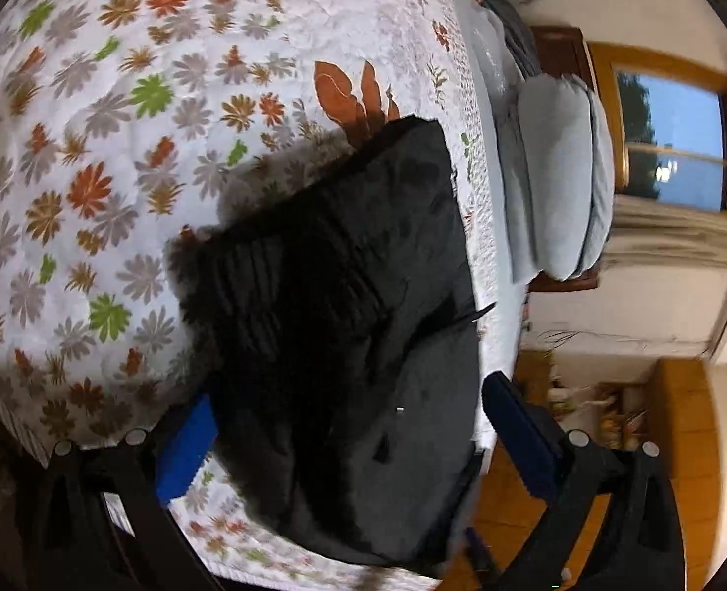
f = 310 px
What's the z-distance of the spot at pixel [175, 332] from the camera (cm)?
I'd say 8.2 cm.
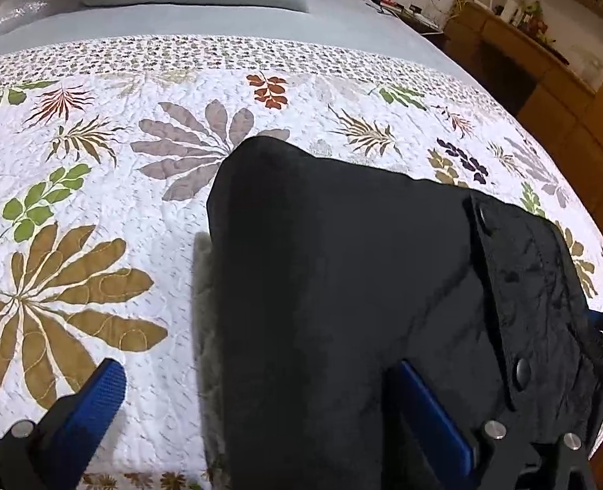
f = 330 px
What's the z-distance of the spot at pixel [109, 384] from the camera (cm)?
I'd say 8.9 cm.
